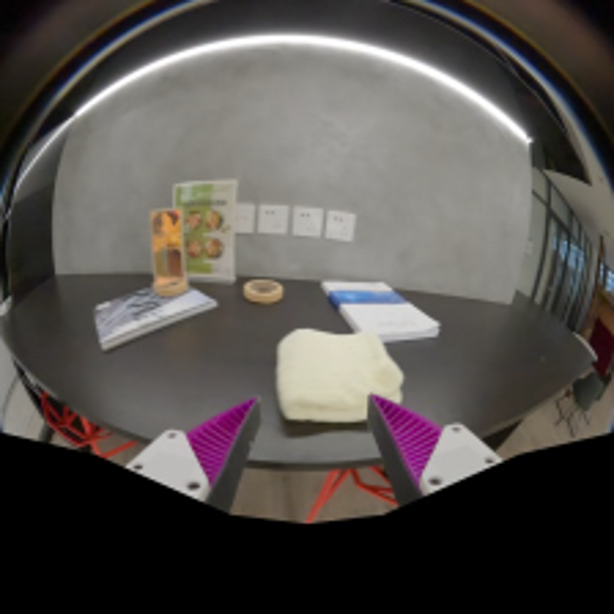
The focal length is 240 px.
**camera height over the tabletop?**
26.0 cm

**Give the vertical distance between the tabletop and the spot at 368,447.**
0.0 cm

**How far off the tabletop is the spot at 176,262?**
9.1 cm

